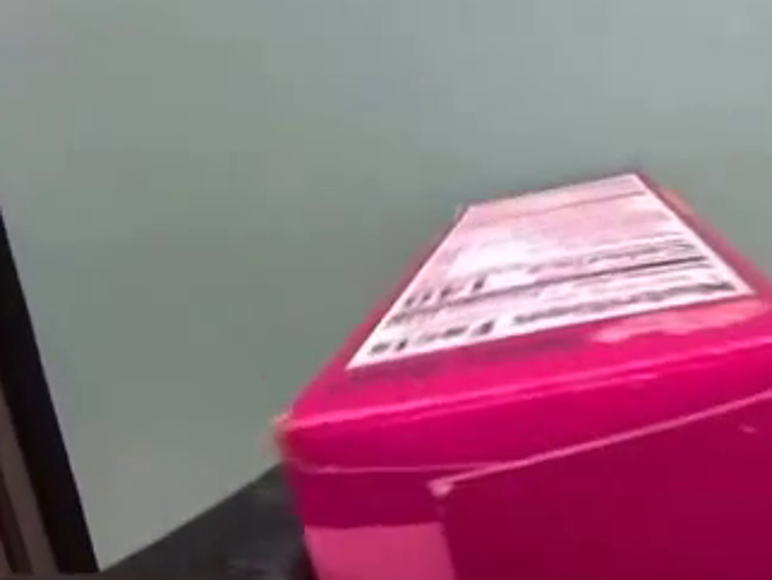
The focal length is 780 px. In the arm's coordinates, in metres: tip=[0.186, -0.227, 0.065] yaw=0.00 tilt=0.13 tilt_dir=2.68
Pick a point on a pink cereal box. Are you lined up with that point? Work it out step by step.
Pink cereal box: at (567, 444)
Going straight down, the gripper lands at: (574, 419)
Gap right in the image ≈ 0.001 m
Gap up in the image ≈ 0.022 m, ignoring height (the point only appears below the landing spot because of the viewpoint)
Image right, in the arm's axes = (cos(yaw), sin(yaw)) = (cos(0.00), sin(0.00)) = (1.000, 0.000)
Image up, in the arm's axes = (-sin(yaw), cos(yaw)) = (0.000, 1.000)
Move = gap right · image right + gap up · image up = 0.001 · (1.000, 0.000) + 0.022 · (0.000, 1.000) = (0.001, 0.022) m
New position = tip + move = (0.186, -0.227) + (0.001, 0.022) = (0.187, -0.205) m
Length of the move = √(0.001² + 0.022²) = 0.022 m
Lined up (within 0.02 m)? 0.022 ≥ 0.02, so no
